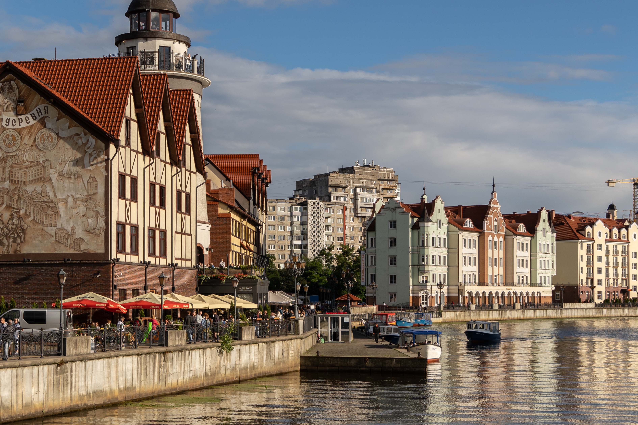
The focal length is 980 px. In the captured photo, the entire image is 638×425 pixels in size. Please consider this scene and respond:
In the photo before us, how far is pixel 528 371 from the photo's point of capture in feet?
211

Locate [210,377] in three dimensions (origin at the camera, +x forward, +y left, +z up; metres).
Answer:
(47.61, 5.31, -8.14)

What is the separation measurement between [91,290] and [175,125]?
52.2 feet

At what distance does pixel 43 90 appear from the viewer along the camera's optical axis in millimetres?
47537

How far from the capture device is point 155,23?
7089cm

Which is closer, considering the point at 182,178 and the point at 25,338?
the point at 25,338

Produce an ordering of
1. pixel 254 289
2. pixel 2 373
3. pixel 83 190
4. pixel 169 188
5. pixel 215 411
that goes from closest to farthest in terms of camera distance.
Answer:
pixel 2 373
pixel 215 411
pixel 83 190
pixel 169 188
pixel 254 289

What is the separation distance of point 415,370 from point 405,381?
2.39 m

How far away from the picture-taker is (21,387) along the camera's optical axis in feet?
108

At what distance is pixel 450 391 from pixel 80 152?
875 inches

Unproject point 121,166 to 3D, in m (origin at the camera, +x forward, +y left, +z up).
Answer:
(48.91, 9.99, 2.32)

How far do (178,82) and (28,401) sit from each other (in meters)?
41.7

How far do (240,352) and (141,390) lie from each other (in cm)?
1125

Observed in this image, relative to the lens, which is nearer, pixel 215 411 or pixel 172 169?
pixel 215 411

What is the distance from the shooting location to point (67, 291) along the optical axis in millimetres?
46685

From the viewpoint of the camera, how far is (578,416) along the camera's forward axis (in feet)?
130

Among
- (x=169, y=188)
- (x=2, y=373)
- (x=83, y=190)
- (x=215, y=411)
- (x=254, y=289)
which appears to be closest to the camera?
(x=2, y=373)

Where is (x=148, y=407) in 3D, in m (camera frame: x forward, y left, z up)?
(38.88, 6.90, -7.87)

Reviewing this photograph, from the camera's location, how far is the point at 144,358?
1614 inches

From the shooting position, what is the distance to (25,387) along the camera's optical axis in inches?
1302

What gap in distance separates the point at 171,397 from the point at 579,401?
1868 centimetres

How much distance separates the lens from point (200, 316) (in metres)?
52.6

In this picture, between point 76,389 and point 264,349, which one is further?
point 264,349
